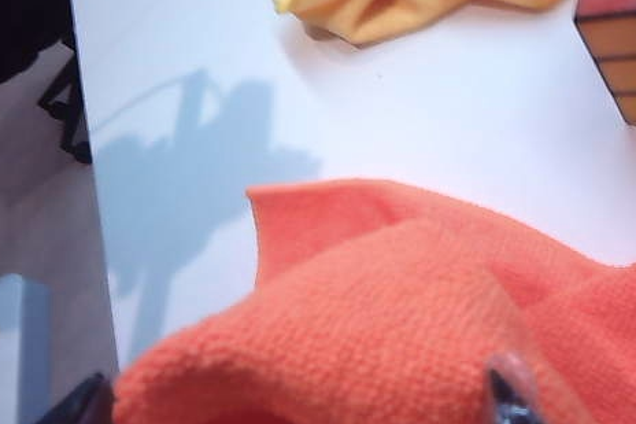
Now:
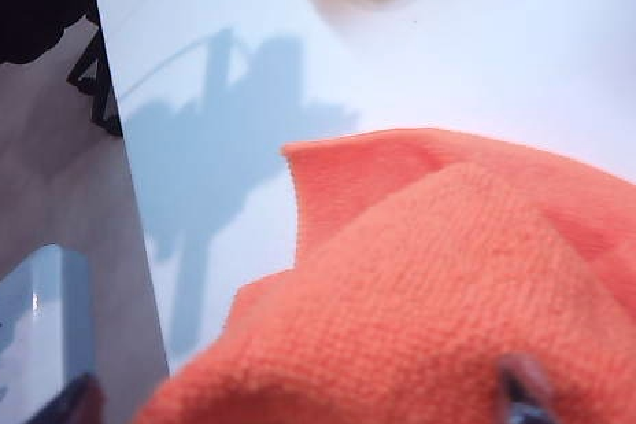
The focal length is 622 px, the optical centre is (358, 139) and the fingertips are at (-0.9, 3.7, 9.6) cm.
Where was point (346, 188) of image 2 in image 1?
[304, 232]
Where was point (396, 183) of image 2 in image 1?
[352, 230]
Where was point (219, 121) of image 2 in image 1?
[189, 160]
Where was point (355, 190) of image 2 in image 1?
[313, 234]
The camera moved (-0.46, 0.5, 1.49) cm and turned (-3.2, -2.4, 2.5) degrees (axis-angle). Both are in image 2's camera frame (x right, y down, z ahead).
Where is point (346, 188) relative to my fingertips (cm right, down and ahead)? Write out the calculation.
In image 1: (304, 232)
Lens distortion: small, but the shift is too small to rely on once the turn is undone
Depth by eye ≈ 22.7 cm
Right of the camera = (x − centre x) × depth / focal length = (346 − 358) × 22.7 / 622 = -0.4 cm
Down from the camera = (y − centre y) × depth / focal length = (188 − 139) × 22.7 / 622 = 1.8 cm
From the fingertips = (right, down, depth) − fingertips = (-0.4, 1.8, 22.7) − (-0.9, 3.7, 9.6) = (0.5, -1.9, 13.1) cm
If I closed now, would that point be between the fingertips? no
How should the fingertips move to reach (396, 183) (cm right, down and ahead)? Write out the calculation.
In image 1: (352, 230)
Lens distortion: small
Without the rotation = (352, 230) rotated by (3.2, 2.4, -2.5) degrees = (381, 194)
Parallax in x = 381 − 396 = -15 px
Pixels from centre = 381 − 358 = 23 px
Depth = (focal length × move right − pixels from centre × move ahead) / parallax = (622 × (-0.46) − 23 × 1.49) / (-15) = (-286.12 − 34.27) / (-15) = -320.39 / (-15) = 21.4 cm
Right of the camera = (x − centre x) × depth / focal length = (396 − 358) × 21.4 / 622 = 1.3 cm
Down from the camera = (y − centre y) × depth / focal length = (183 − 139) × 21.4 / 622 = 1.5 cm
From the fingertips = (right, down, depth) − fingertips = (1.3, 1.5, 21.4) − (-0.9, 3.7, 9.6) = (2.2, -2.2, 11.8) cm
If I closed now, would that point be between the fingertips? no
